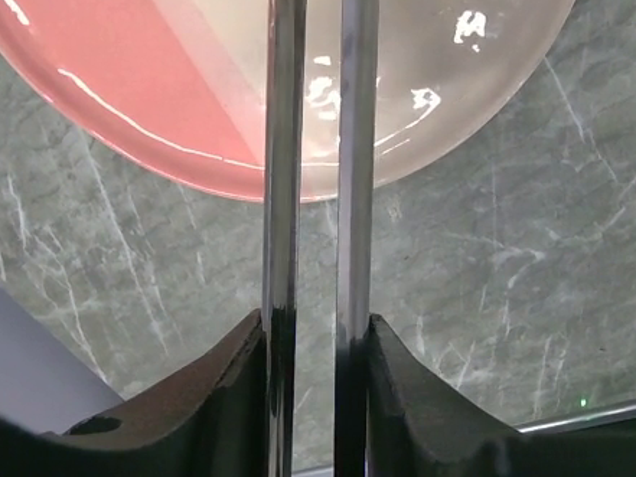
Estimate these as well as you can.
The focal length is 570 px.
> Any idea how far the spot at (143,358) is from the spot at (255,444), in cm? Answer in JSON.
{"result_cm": 23.5}
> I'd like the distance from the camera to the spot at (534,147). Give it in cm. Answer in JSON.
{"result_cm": 21.9}
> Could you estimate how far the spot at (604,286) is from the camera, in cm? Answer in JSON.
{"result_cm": 25.4}
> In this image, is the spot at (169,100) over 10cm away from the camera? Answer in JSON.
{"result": true}
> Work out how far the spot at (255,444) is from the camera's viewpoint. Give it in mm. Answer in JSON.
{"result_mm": 110}
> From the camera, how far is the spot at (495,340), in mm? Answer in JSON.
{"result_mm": 283}
